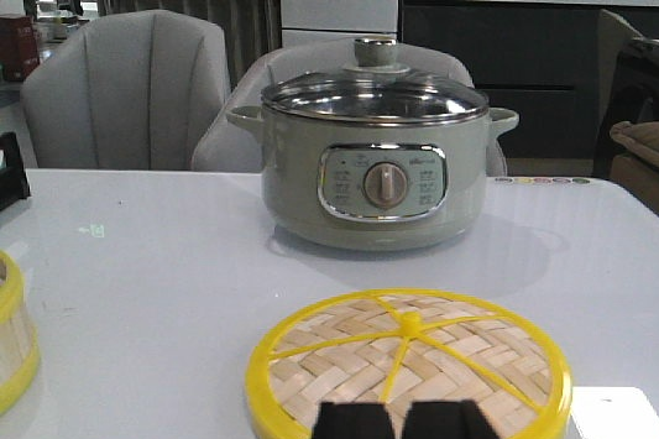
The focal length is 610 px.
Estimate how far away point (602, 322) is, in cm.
52.1
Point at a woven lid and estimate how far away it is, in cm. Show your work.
Pixel: (393, 346)
Endpoints: (246, 377), (569, 378)
Span in pixels = √((569 - 246)² + (378 - 377)²) = 323 px
True span ≈ 21.5 cm
Distance = focal length · true span / span in pixels = 610 · 21.5 / 323 = 40.6 cm
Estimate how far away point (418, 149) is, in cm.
55.8
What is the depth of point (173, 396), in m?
0.412
